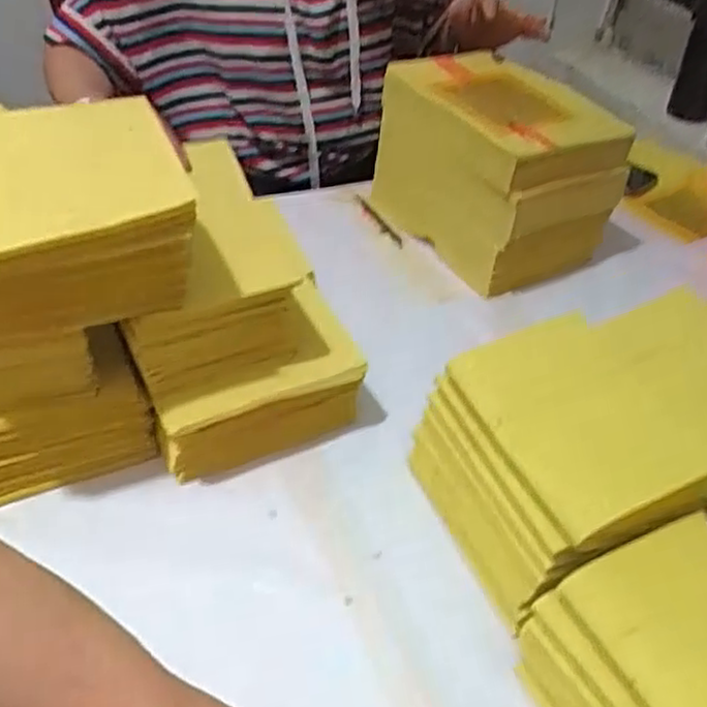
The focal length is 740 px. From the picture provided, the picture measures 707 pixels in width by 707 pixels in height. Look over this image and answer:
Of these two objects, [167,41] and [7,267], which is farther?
[167,41]

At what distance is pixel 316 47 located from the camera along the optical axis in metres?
1.014

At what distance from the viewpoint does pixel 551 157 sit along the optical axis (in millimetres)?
721

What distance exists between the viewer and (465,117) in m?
0.780

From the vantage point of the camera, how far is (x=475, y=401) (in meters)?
0.516

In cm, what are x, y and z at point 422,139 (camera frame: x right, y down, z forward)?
(7.7, -24.2, 83.9)

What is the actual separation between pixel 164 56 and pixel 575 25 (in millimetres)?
735

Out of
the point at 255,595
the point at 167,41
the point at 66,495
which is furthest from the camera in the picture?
the point at 167,41

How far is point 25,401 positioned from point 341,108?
705mm

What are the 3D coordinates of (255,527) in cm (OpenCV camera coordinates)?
(-7.2, 12.8, 54.8)

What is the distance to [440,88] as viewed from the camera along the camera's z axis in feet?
2.586

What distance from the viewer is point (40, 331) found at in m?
0.485

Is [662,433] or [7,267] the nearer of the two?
[7,267]

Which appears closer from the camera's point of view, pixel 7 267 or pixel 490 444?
pixel 7 267

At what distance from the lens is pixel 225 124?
1052 millimetres

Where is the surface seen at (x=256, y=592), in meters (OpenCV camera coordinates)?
(-0.066, 0.164, 0.510)

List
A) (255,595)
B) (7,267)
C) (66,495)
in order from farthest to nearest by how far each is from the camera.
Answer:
(66,495), (255,595), (7,267)

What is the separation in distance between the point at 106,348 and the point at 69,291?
6.5 cm

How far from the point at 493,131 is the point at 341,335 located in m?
0.290

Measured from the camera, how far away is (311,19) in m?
0.996

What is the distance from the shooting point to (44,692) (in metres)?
0.294

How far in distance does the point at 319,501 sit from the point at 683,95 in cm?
89.5

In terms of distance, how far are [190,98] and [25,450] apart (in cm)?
65.0
